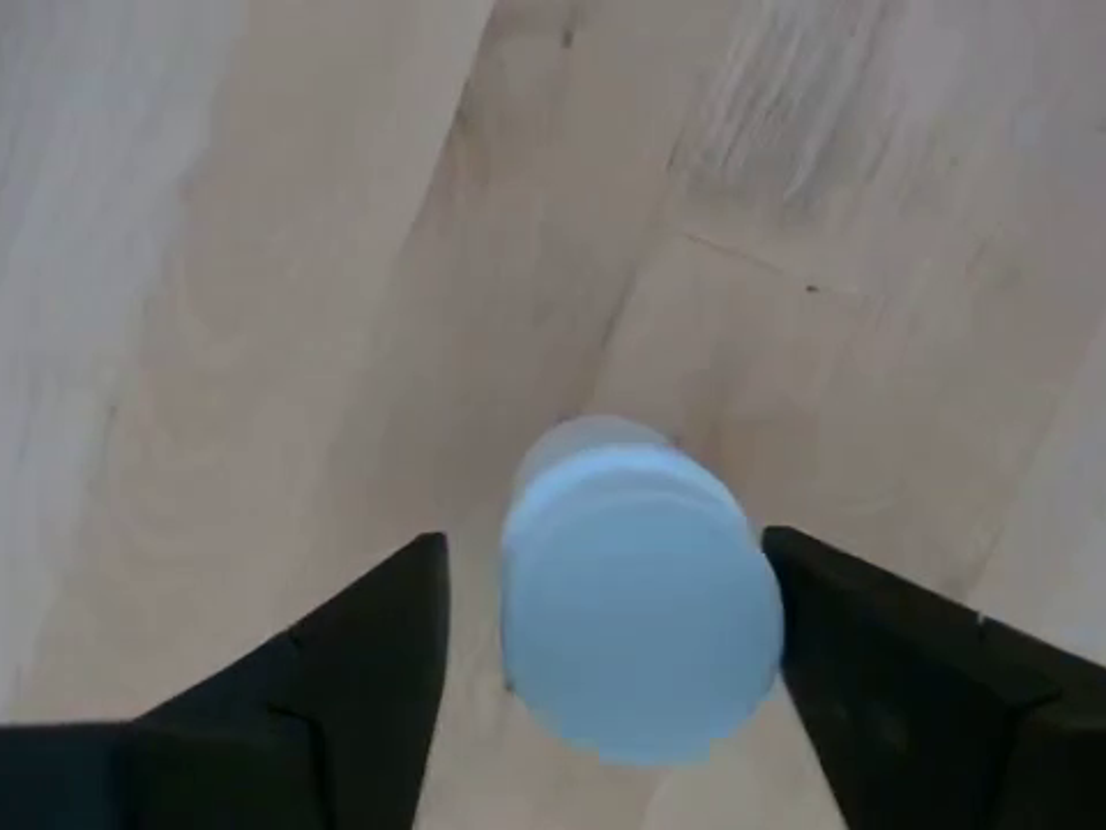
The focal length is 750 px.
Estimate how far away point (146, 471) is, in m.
0.161
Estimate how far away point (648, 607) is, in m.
0.090
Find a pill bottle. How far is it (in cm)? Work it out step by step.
Pixel: (639, 586)
Endpoints: (501, 586), (780, 595)
Apparent size = sqrt((780 - 501)^2 + (595 - 586)^2) = 279 px
Actual size: about 3.4 cm
Depth = focal length * actual size / apparent size = 750 * 3.4 / 279 = 9.1 cm
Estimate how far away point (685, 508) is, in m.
0.089
